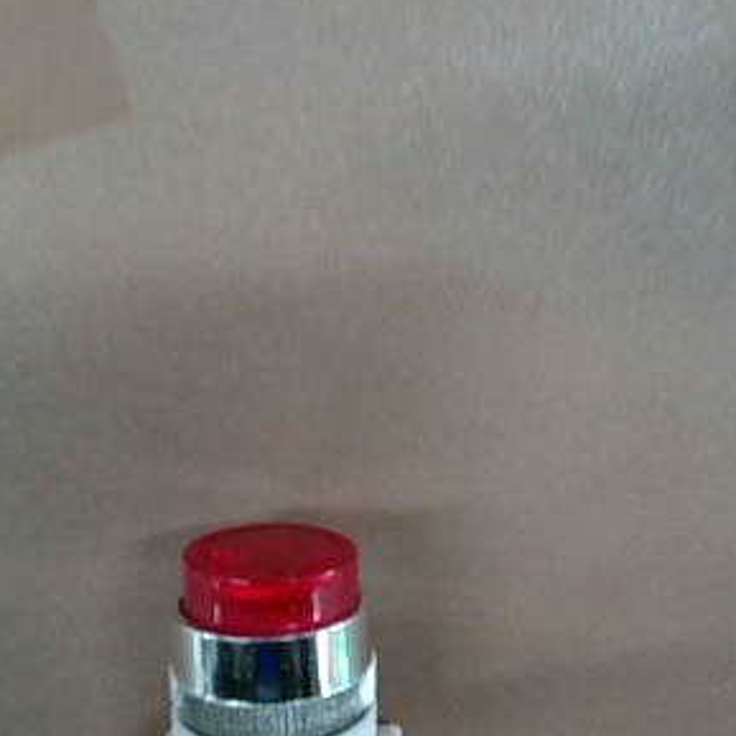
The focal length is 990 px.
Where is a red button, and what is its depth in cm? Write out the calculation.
Pixel: (258, 581)
Endpoints: (184, 580), (357, 580)
Size in pixels = 357 - 184 = 173 px
Actual size ≈ 2.2 cm
Depth = focal length * actual size / size in pixels = 990 * 2.2 / 173 = 12.6 cm
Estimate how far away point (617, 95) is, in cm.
12.8
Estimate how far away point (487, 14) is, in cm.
12.5
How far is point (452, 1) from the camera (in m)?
0.124
